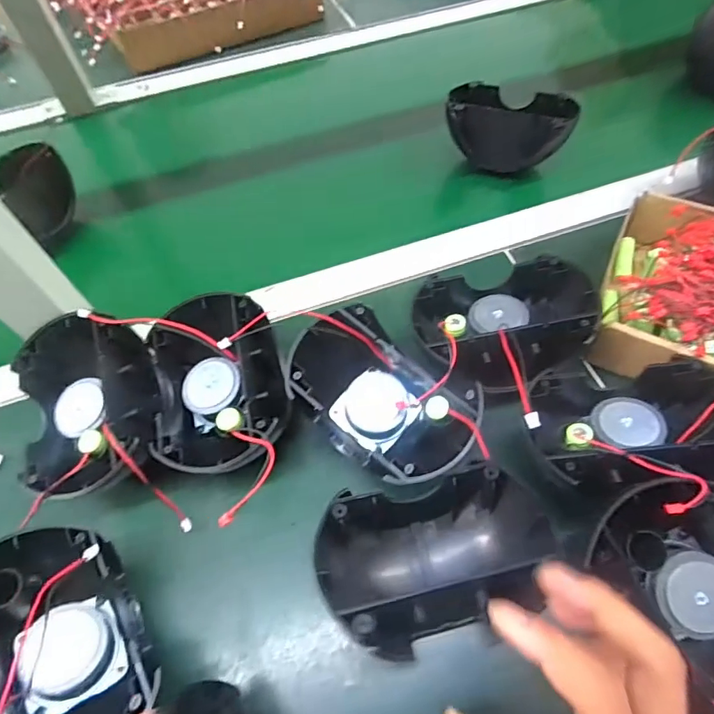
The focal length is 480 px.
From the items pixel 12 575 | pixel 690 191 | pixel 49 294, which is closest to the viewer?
pixel 12 575

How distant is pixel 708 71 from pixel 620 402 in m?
0.551

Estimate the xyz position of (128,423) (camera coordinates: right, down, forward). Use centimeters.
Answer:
(-16.5, 4.8, 34.9)

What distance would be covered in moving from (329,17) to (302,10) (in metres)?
0.081

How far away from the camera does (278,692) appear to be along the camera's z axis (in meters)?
0.294

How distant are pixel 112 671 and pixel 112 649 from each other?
1.2 centimetres

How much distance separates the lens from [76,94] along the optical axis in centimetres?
64.2

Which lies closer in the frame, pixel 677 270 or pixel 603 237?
pixel 677 270

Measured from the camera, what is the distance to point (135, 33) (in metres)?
0.669

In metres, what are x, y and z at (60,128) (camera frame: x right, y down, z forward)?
(-0.416, -0.321, 0.677)

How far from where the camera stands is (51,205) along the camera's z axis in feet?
1.658

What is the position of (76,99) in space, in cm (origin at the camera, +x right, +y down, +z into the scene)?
(-37.6, -34.4, 64.6)

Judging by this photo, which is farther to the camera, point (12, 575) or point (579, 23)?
point (579, 23)

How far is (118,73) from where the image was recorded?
68.5 cm

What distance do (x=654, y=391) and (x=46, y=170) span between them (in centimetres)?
59.5

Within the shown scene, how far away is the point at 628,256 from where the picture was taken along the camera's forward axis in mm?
450

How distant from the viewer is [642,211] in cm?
43.3

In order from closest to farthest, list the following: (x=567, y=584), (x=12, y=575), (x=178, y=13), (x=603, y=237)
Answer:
(x=567, y=584)
(x=12, y=575)
(x=603, y=237)
(x=178, y=13)

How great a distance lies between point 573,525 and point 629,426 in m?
0.078

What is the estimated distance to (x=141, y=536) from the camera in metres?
0.362

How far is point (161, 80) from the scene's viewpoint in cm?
68.5

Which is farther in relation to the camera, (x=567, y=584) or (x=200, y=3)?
(x=200, y=3)

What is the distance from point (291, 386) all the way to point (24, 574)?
0.185m
